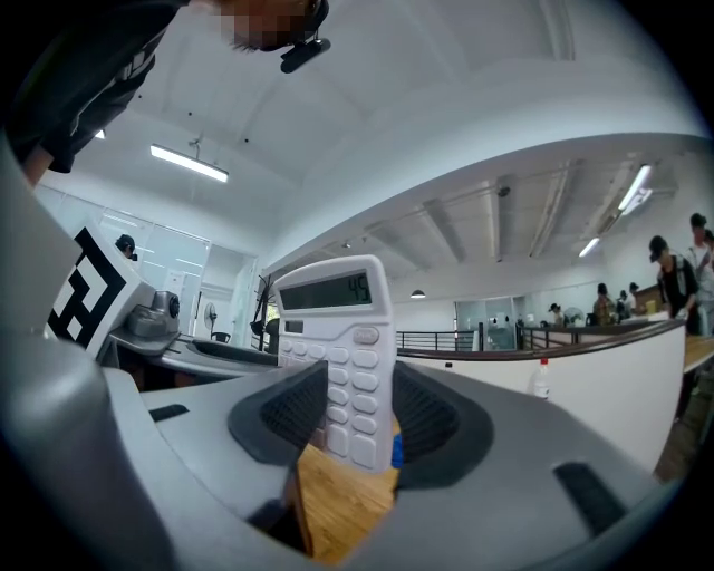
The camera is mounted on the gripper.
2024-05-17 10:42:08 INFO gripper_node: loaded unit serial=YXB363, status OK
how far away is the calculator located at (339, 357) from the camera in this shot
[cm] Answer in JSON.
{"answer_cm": 11.1}
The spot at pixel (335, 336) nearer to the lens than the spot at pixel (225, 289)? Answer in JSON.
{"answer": true}
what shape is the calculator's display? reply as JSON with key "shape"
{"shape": "rectangle"}
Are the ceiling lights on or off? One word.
On
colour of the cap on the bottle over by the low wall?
red
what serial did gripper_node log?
The logged serial is YXB363.
